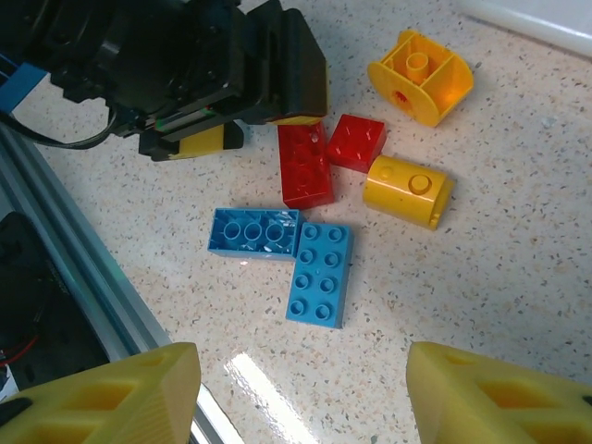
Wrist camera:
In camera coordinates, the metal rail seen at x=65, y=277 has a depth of 316 mm.
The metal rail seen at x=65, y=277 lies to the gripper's left.
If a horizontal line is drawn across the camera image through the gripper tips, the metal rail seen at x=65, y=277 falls above it.
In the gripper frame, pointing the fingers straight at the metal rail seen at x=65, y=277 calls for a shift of 207 mm left and 109 mm down.
